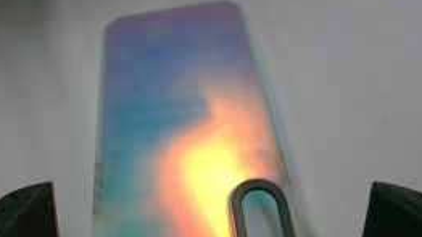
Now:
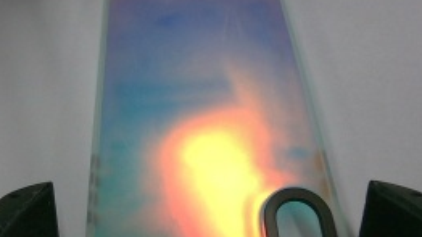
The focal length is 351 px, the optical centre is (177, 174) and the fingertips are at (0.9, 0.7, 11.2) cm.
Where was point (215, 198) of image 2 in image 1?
[194, 191]
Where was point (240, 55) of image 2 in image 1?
[214, 78]
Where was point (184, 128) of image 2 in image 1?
[169, 137]
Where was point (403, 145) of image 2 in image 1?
[349, 143]
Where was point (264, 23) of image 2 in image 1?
[233, 51]
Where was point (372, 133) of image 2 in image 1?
[324, 134]
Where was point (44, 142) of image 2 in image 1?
[56, 155]
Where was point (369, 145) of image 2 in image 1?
[321, 145]
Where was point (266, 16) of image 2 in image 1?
[234, 45]
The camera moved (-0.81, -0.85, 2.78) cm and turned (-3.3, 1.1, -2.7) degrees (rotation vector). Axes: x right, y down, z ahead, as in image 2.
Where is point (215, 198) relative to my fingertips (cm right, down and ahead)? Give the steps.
Match in image 1: (194, 191)
Lens distortion: small
Without the rotation = (194, 191) rotated by (3.3, -1.1, 2.7) degrees = (187, 171)
Shift in x = 187 − 215 = -28 px
Pixels from centre = 187 − 177 = 10 px
Depth = (focal length × move right − pixels from centre × move ahead) ÷ shift = (351 × (-0.81) − 10 × 2.78) ÷ (-28) = (-284.31 − 27.8) ÷ (-28) = -312.11 ÷ (-28) = 11.1 cm
Right of the camera = (x − centre x) × depth ÷ focal length = (215 − 177) × 11.1 ÷ 351 = 1.2 cm
Down from the camera = (y − centre y) × depth ÷ focal length = (198 − 174) × 11.1 ÷ 351 = 0.8 cm
Offset = (right, down, depth) − fingertips = (1.2, 0.8, 11.1) − (0.9, 0.7, 11.2) = (0.3, 0.1, -0.1) cm
Between the fingers? yes
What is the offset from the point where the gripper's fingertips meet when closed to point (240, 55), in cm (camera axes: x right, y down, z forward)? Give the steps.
Match in image 1: (214, 78)
Lens distortion: small
Without the rotation = (214, 78) rotated by (3.3, -1.1, 2.7) degrees = (213, 58)
Shift in x = 213 − 240 = -27 px
Pixels from centre = 213 − 177 = 36 px
Depth = (focal length × move right − pixels from centre × move ahead) ÷ shift = (351 × (-0.81) − 36 × 2.78) ÷ (-27) = (-284.31 − 100.08) ÷ (-27) = -384.39 ÷ (-27) = 14.2 cm
Right of the camera = (x − centre x) × depth ÷ focal length = (240 − 177) × 14.2 ÷ 351 = 2.5 cm
Down from the camera = (y − centre y) × depth ÷ focal length = (55 − 174) × 14.2 ÷ 351 = -4.8 cm
Offset = (right, down, depth) − fingertips = (2.5, -4.8, 14.2) − (0.9, 0.7, 11.2) = (1.6, -5.5, 3.0) cm
Between the fingers? no
